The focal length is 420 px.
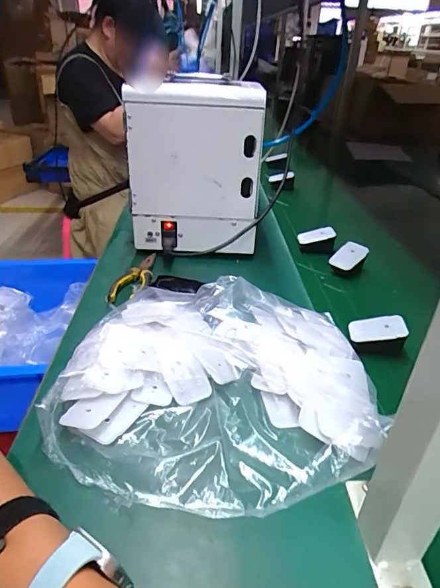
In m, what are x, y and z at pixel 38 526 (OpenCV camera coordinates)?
(-0.116, 0.149, 0.266)

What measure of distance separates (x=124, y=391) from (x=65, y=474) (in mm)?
94

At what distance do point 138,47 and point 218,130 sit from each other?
3.119 ft

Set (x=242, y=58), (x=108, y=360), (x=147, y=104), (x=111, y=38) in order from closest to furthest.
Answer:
(x=108, y=360) → (x=147, y=104) → (x=111, y=38) → (x=242, y=58)

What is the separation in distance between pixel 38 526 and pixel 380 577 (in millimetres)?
244

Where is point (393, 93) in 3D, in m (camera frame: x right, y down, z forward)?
(0.782, -0.901, 1.866)

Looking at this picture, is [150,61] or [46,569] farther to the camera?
[150,61]

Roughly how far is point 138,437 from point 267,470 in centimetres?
12.7

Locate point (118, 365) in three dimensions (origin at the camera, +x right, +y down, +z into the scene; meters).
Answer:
(-0.109, 0.077, 0.449)

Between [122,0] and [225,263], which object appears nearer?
[225,263]

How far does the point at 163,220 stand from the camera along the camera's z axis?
709 millimetres

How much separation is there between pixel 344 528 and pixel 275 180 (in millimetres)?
937

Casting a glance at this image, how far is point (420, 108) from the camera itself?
70.72 inches

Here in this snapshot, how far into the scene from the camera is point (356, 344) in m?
0.528

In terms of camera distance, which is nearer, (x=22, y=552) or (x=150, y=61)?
(x=22, y=552)

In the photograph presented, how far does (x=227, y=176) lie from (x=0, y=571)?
571mm

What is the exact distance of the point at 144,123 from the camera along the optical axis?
632mm

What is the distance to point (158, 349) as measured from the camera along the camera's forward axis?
0.470 metres

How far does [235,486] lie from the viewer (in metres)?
0.358

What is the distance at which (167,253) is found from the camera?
2.397ft

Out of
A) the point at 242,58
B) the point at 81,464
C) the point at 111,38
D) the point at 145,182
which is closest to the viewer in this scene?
the point at 81,464

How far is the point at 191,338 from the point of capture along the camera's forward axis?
1.589 feet

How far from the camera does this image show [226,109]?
0.599 meters
